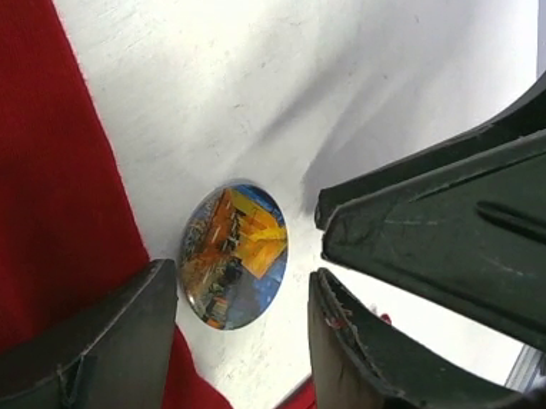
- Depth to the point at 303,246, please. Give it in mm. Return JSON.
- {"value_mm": 198}
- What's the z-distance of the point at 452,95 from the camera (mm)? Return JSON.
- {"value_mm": 277}
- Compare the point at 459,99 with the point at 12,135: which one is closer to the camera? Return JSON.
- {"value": "point at 12,135"}
